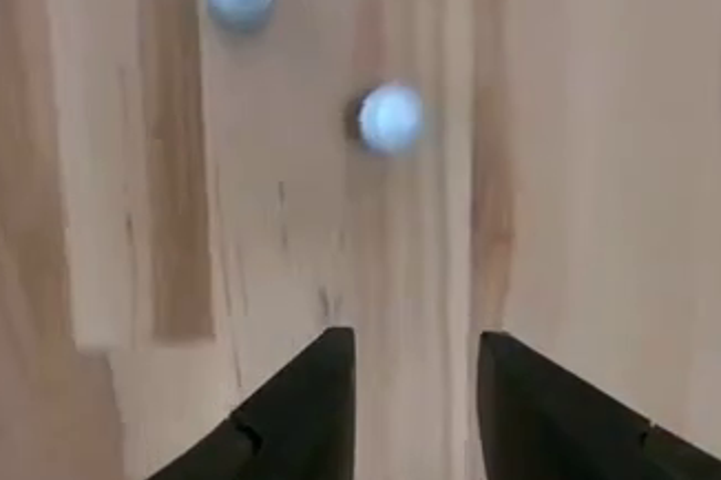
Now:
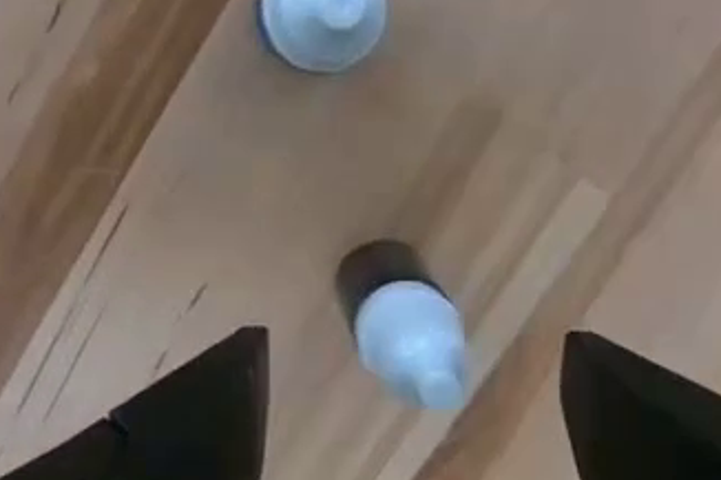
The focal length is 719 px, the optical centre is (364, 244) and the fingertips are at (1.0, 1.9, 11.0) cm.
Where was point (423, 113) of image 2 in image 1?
[334, 11]
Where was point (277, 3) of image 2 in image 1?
out of view
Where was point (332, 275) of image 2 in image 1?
[342, 127]
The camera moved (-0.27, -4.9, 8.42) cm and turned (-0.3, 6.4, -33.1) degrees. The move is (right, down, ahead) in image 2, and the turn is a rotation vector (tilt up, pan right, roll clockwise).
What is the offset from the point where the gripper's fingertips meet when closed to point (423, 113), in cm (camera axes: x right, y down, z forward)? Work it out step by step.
In image 1: (334, 11)
Lens distortion: small
With the camera's turn undone = (334, 11) rotated by (0.3, -6.4, 33.1) degrees = (391, 6)
Disparity in y = 6 − 113 = -107 px
Pixels from centre = 6 − 244 = -238 px
Depth = (focal length × move down − pixels from centre × move ahead) / disparity = (719 × (-4.9) − (-238) × 8.42) / (-107) = (-3523.1 − (-2003.96)) / (-107) = -1519.14 / (-107) = 14.2 cm
Right of the camera = (x − centre x) × depth / focal length = (423 − 364) × 14.2 / 719 = 1.2 cm
Down from the camera = (y − centre y) × depth / focal length = (113 − 244) × 14.2 / 719 = -2.6 cm
From the fingertips = (right, down, depth) − fingertips = (1.2, -2.6, 14.2) − (1.0, 1.9, 11.0) = (0.2, -4.5, 3.2) cm
Between the fingers? no
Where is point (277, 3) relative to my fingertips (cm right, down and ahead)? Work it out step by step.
In image 1: out of view, so can't triangulate
Depth by eye ≈ 9.7 cm
Right of the camera = (x − centre x) × depth / focal length = (277 − 364) × 9.7 / 719 = -1.2 cm
Down from the camera = (y − centre y) × depth / focal length = (3 − 244) × 9.7 / 719 = -3.3 cm
From the fingertips = (right, down, depth) − fingertips = (-1.2, -3.3, 9.7) − (1.0, 1.9, 11.0) = (-2.2, -5.2, -1.3) cm
Between the fingers? no
